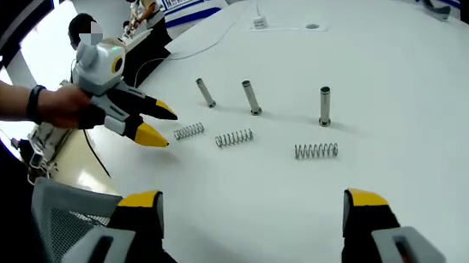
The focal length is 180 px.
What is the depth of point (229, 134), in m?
0.249
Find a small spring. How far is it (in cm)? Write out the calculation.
Location: (231, 138)
Edges: (216, 142), (252, 133)
Apparent span = sqrt((252 - 216)**2 + (142 - 133)**2) = 37 px
Actual span ~ 5.3 cm
Depth = focal length * actual span / apparent span = 180 * 5.3 / 37 = 25.8 cm
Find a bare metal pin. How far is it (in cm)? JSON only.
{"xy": [201, 85], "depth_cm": 29.0}
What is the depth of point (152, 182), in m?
0.230
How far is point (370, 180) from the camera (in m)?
0.157
